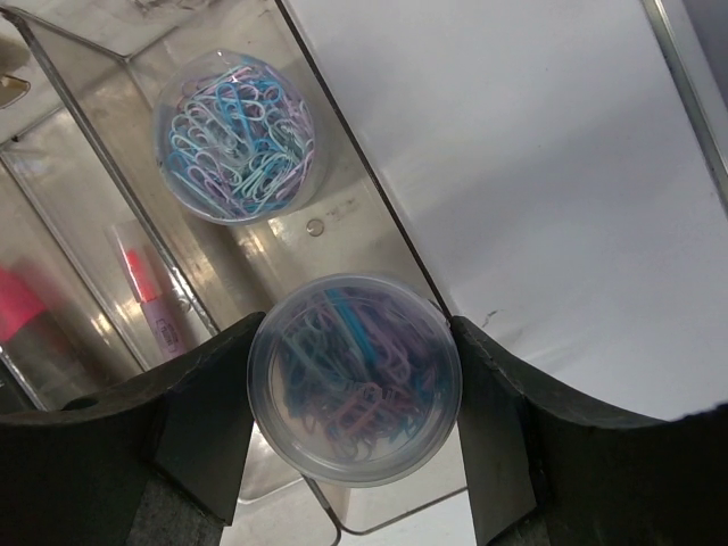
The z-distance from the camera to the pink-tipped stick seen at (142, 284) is 0.22 m.
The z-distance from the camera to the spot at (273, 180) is 0.17 m.
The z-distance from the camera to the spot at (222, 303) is 0.19 m.
